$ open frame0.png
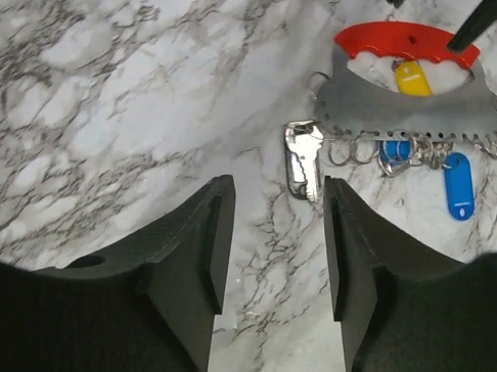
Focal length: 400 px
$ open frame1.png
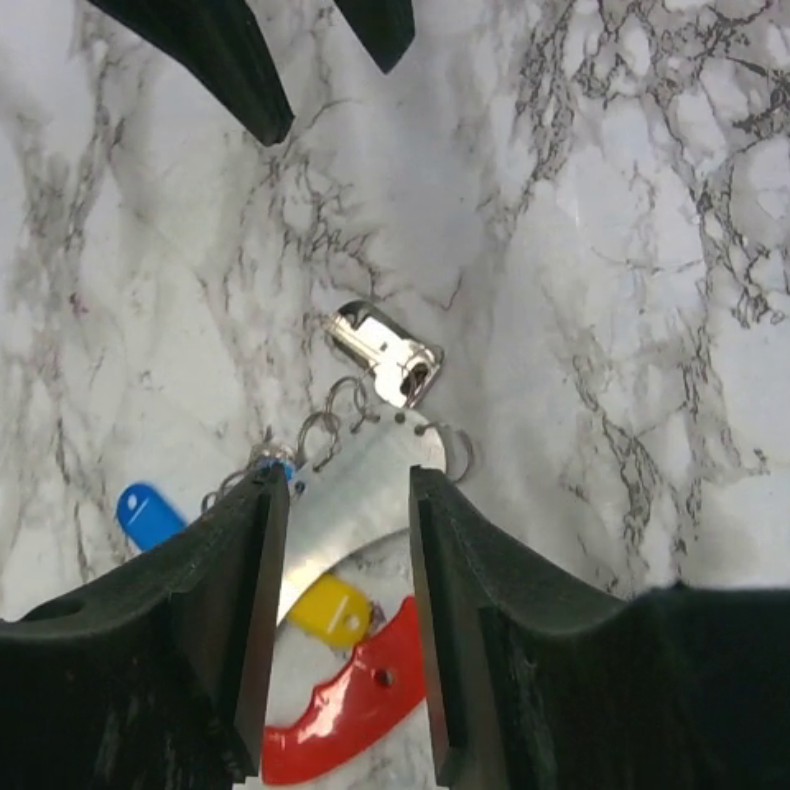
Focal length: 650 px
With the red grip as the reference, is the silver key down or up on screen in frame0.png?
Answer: down
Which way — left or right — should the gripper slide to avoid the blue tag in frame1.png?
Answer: right
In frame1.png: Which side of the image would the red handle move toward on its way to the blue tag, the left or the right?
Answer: left
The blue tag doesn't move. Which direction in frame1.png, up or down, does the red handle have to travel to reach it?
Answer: up
